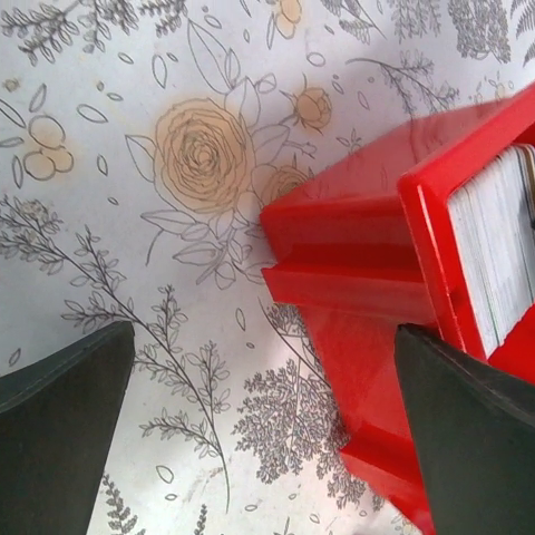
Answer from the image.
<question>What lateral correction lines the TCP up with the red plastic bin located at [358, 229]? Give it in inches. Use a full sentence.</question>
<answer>The lateral shift required before the jaws line up with the red plastic bin located at [358, 229] is 1.1 in to the right.</answer>
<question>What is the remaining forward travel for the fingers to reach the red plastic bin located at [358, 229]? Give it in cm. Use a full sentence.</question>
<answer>Along where the gripper points, the separation between its tips and the red plastic bin located at [358, 229] is 2.0 cm.</answer>
